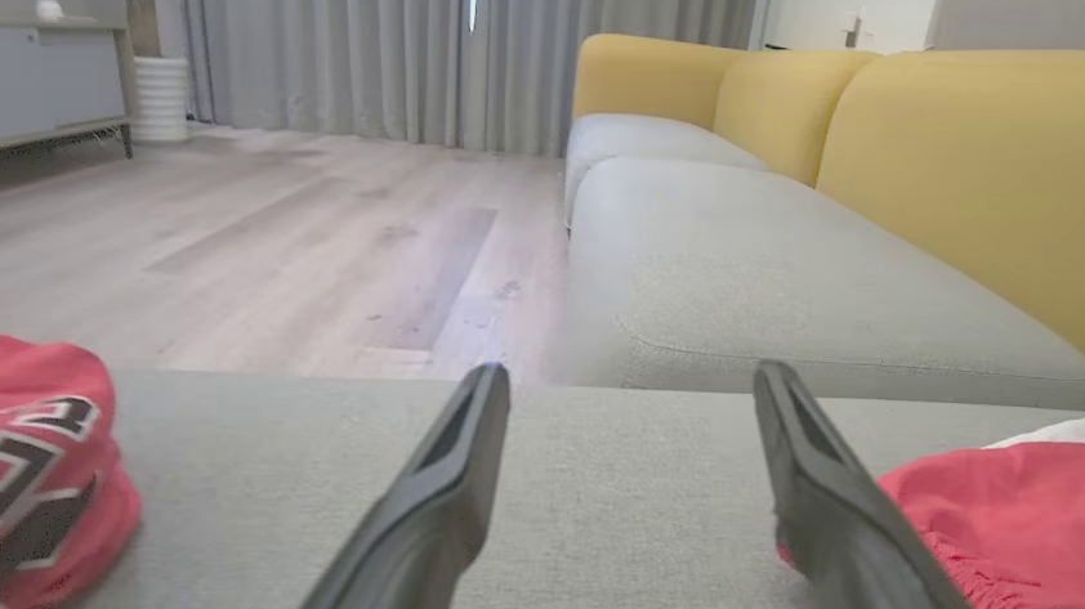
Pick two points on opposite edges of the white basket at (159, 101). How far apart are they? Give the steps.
Real span ≈ 33.6 cm
Opposite edges: (159, 58), (159, 140)
Apparent span = 140 - 58 = 82 px
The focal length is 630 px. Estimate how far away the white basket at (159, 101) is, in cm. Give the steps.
Distance from the camera = focal length * real span / apparent span = 630 * 33.6 / 82 = 258.1 cm
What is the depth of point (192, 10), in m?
3.12
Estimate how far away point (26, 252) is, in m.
1.46
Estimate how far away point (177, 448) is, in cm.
30.6
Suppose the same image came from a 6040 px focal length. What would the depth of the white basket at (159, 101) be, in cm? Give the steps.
Distance from the camera = focal length * real span / apparent span = 6040 * 33.6 / 82 = 2474.9 cm
